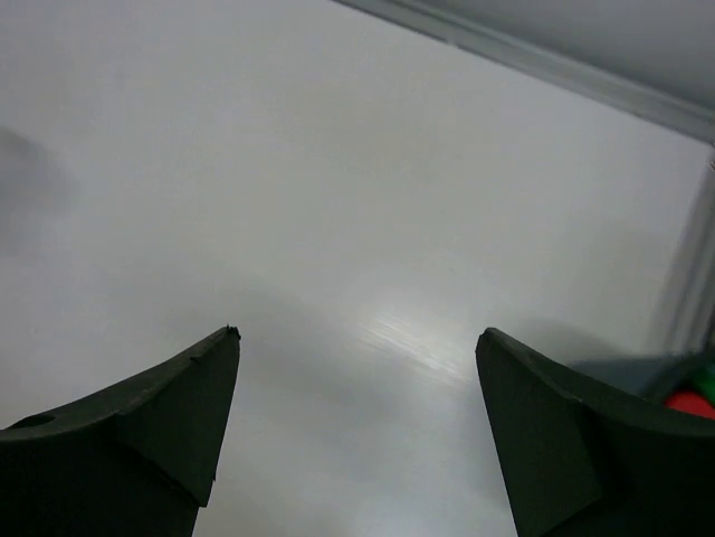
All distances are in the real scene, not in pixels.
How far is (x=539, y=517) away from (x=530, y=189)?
0.492m

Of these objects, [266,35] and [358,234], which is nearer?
[358,234]

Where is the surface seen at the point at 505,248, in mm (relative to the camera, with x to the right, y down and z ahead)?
(167, -30, 525)

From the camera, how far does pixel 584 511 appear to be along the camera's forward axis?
0.259 feet

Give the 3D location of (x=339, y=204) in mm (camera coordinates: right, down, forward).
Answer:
(-33, -86, 543)

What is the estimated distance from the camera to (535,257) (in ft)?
1.710

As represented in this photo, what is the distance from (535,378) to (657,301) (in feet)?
1.661

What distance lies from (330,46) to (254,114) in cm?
13.8

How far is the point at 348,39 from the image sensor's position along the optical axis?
0.583 metres

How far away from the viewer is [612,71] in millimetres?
569

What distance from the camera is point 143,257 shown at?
21.35 inches

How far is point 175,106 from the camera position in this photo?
576 millimetres

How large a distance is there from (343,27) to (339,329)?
40.2 centimetres

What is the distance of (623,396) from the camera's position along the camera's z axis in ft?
0.284

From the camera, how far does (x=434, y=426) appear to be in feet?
1.621

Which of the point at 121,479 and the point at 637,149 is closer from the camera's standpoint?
the point at 121,479

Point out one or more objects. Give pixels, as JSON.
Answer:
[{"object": "red bottle cap", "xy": [689, 405]}, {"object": "green bottle", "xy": [704, 379]}]

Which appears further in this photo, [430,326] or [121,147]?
[121,147]
